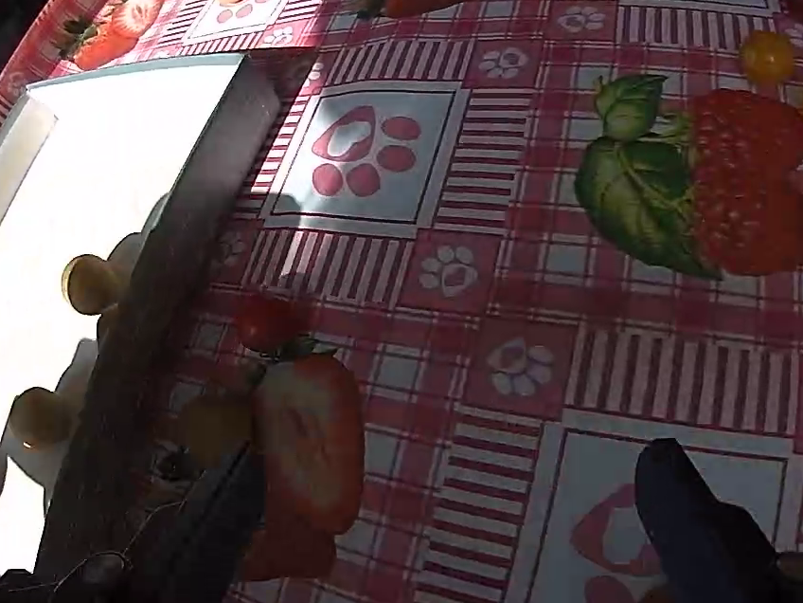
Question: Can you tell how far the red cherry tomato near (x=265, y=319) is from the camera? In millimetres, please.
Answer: 186 millimetres

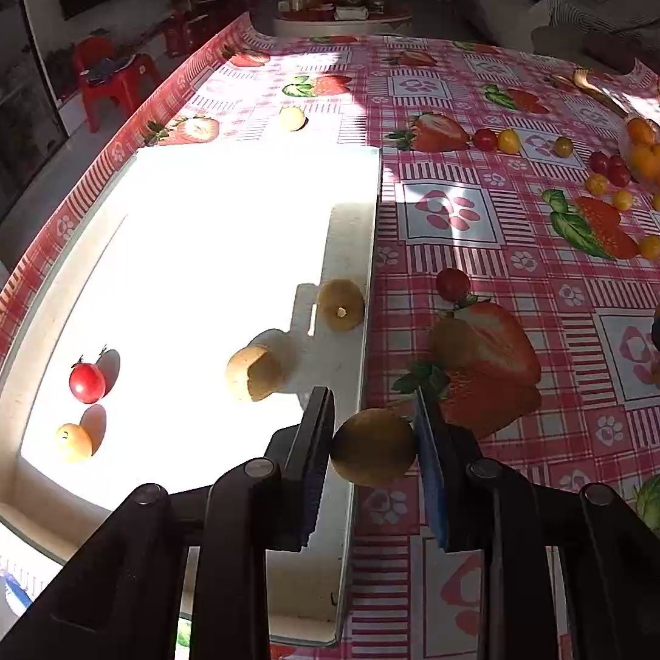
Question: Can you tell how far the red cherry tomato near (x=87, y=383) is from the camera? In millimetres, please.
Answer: 152 millimetres

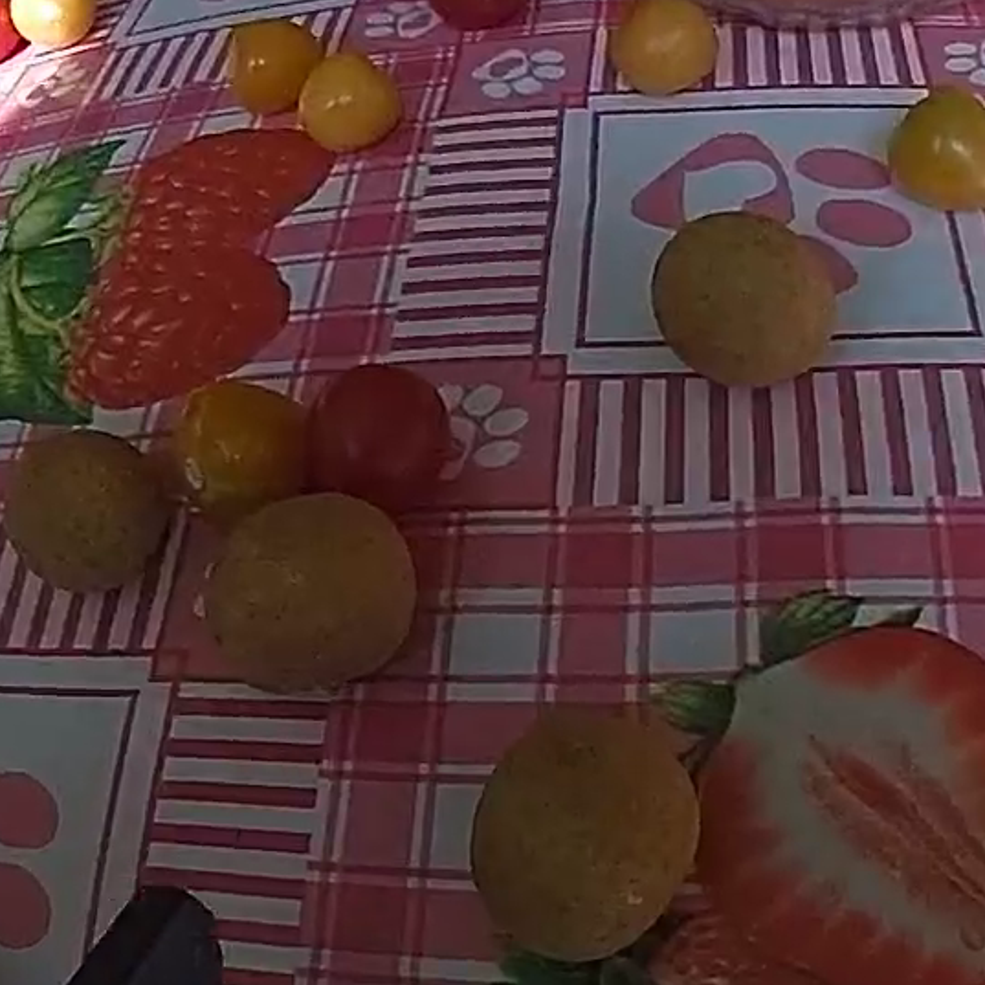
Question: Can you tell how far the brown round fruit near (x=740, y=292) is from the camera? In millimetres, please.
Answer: 155 millimetres

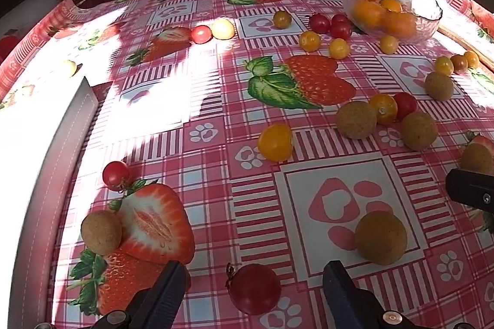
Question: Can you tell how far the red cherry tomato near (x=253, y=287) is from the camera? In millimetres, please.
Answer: 108 millimetres

